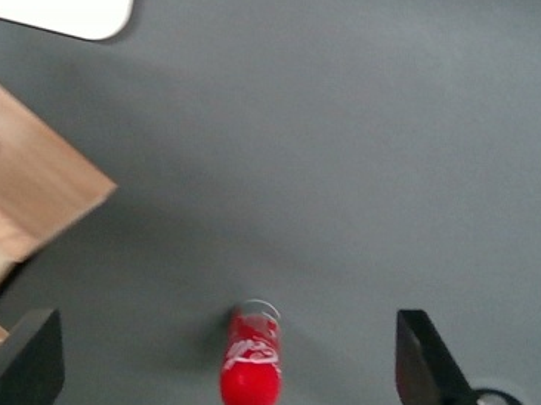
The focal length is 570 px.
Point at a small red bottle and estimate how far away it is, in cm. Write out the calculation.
Pixel: (249, 382)
Edges: (220, 382), (280, 382)
Apparent size = 280 - 220 = 60 px
Actual size ~ 5.0 cm
Depth = focal length * actual size / apparent size = 570 * 5.0 / 60 = 47.5 cm
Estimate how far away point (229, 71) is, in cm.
56.3
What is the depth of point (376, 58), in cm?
55.9
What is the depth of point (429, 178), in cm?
57.4
